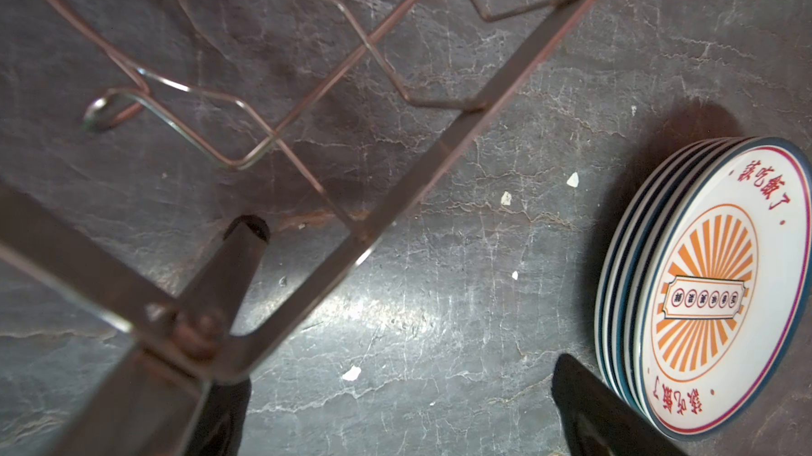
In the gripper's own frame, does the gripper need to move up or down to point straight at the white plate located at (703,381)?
down
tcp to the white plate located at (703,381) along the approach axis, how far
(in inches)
approx. 2.8 inches
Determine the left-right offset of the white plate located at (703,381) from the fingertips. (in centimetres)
right 20.8 centimetres
